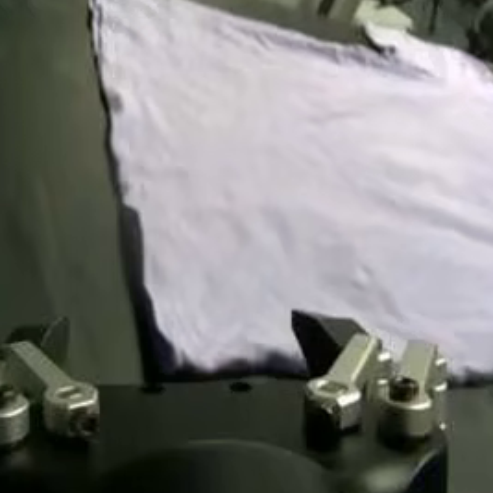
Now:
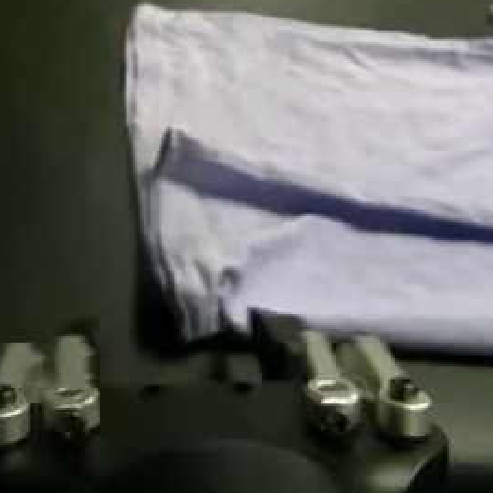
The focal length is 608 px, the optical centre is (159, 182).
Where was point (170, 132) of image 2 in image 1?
moved
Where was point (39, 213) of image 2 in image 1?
out of view
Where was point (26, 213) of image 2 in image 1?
out of view
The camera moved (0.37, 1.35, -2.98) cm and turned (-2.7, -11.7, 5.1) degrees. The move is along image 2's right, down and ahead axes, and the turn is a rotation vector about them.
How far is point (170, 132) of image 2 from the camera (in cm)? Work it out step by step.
In image 1: it moved, so can't triangulate
Depth ~ 31.8 cm
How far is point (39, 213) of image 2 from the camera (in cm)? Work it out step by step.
In image 1: out of view, so can't triangulate
Depth ~ 29.9 cm
